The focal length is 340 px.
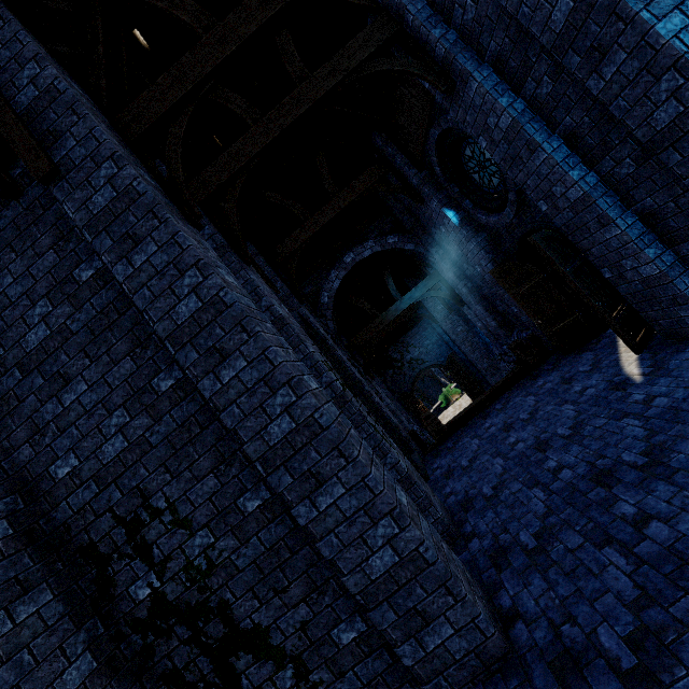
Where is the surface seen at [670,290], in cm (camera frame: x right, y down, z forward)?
(452, -75, 478)

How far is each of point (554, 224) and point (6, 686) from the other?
8.98 meters

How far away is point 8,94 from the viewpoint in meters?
3.72

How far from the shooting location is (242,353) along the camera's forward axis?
10.8 ft

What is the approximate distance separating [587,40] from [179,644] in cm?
745

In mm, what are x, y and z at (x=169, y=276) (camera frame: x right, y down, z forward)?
(-1736, -678, 3418)

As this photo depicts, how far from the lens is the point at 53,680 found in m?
3.03

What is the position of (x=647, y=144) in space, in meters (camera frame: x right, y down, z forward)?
(3.29, -2.16, 3.73)

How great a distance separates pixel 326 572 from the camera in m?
3.40

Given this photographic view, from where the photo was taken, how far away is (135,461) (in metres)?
3.67

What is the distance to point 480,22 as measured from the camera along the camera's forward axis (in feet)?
15.5

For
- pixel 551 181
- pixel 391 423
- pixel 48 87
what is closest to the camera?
pixel 48 87

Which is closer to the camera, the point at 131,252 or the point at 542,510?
the point at 131,252

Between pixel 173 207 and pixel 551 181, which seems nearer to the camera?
pixel 173 207

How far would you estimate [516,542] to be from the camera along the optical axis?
404 centimetres

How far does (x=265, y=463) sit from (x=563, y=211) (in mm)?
5718

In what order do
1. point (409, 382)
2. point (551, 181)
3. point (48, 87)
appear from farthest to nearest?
point (409, 382) > point (551, 181) > point (48, 87)

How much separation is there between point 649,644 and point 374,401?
663cm

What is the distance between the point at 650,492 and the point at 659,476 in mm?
223

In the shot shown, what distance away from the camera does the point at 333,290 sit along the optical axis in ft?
40.1

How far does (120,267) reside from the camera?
11.4 feet

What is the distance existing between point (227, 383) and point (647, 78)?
500 cm

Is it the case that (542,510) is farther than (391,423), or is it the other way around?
(391,423)
